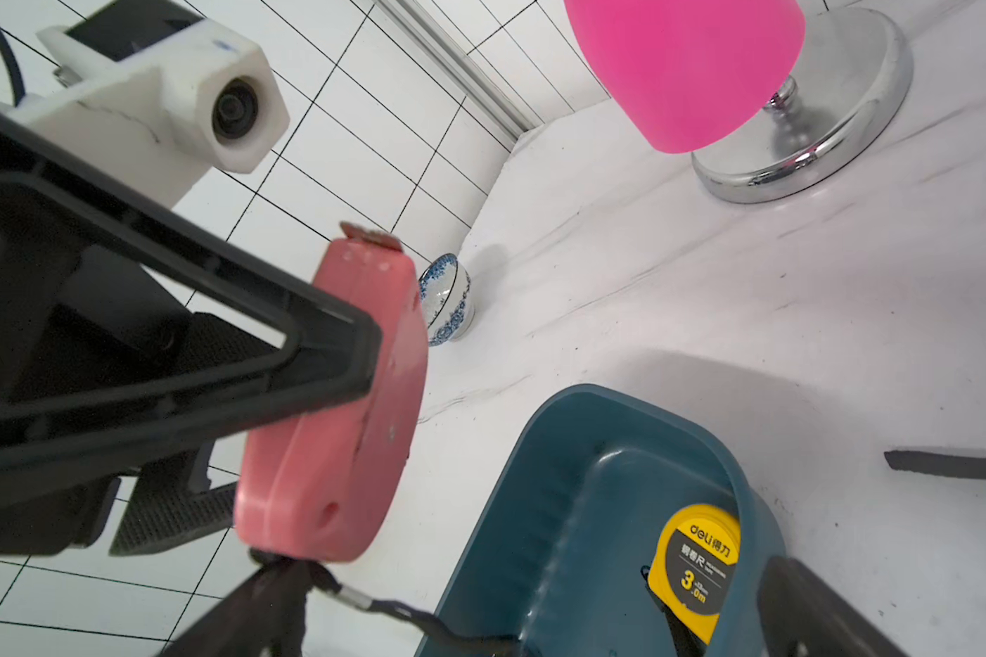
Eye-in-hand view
[INFO] lateral correction for the yellow tape measure located at [694, 564]: Right.
[INFO] estimated depth of the yellow tape measure located at [694, 564]: 0.24 m.
[INFO] the dark teal storage box located at [610, 464] left-right relation to gripper: Right.
